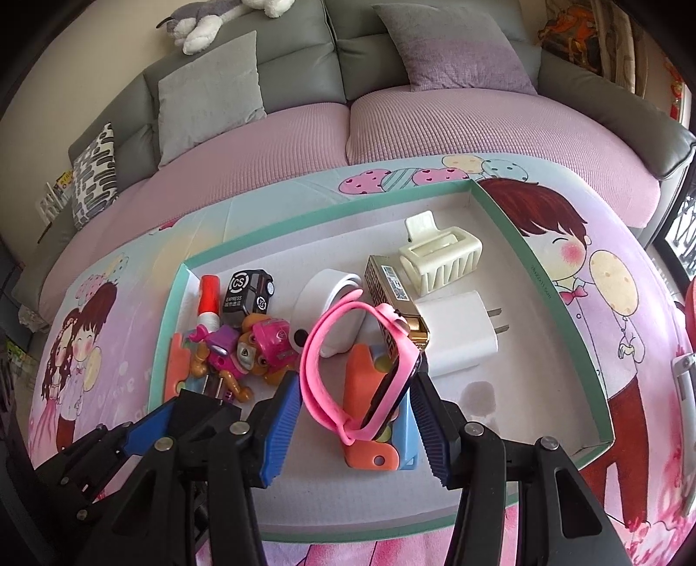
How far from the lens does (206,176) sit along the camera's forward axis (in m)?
0.435

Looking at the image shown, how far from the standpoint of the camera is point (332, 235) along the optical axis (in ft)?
0.763

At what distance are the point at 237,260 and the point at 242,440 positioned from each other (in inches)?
7.98

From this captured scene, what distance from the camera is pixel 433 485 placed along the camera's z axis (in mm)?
120

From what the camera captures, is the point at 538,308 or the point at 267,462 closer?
the point at 267,462

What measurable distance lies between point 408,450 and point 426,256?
4.54 inches

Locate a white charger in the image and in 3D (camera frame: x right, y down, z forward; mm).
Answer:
[457, 335], at (56, 15, 135)

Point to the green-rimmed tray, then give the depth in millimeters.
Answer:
[540,279], 147 millimeters

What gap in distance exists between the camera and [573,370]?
0.121 m

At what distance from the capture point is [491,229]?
194 millimetres

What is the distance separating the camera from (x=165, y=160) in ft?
2.006

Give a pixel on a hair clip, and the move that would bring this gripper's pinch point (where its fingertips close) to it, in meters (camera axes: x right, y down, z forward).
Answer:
[440, 257], offset (0.054, -0.068, 0.032)

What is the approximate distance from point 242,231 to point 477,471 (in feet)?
0.976

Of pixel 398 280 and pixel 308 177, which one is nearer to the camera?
pixel 398 280

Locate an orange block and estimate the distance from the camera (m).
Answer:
(357, 388), 0.136 m

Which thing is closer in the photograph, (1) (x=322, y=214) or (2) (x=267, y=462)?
(2) (x=267, y=462)

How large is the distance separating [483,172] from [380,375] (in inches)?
10.29

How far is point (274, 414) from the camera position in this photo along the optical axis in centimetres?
8.6

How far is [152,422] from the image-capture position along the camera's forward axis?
4.63 inches

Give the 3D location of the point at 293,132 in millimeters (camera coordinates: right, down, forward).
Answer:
(-124, -366, 466)

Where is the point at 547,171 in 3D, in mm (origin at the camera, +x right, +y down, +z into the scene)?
(247, -172, 241)
